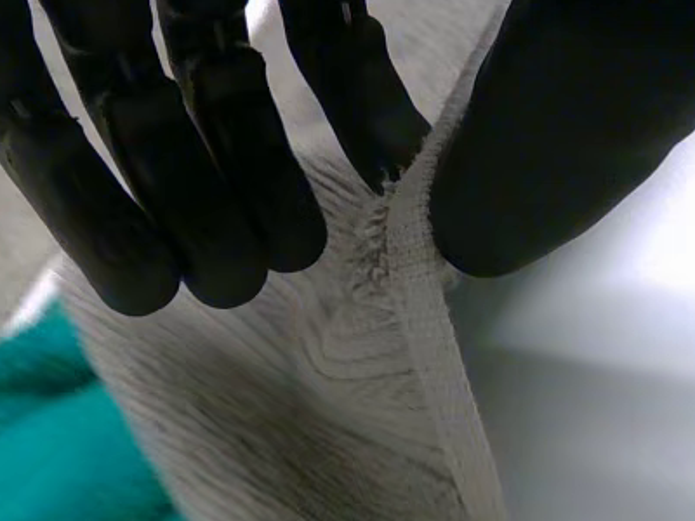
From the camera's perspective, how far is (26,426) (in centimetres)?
18.0

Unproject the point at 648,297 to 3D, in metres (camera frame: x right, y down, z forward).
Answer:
(0.061, 0.008, 0.141)

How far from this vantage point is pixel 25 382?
0.641 ft

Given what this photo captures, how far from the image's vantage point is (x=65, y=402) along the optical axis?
0.186 metres

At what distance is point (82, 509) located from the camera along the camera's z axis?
0.156 meters

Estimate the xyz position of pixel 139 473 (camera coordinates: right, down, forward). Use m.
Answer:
(-0.052, 0.053, 0.163)

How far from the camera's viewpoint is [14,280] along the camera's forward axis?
53.2cm

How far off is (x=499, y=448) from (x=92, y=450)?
3.96 inches

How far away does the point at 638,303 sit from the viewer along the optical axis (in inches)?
5.59

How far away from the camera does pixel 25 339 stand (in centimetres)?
20.3

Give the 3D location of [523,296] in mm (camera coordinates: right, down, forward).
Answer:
(40, 8, 158)

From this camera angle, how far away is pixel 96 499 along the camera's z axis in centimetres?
15.8

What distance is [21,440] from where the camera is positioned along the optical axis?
176 mm
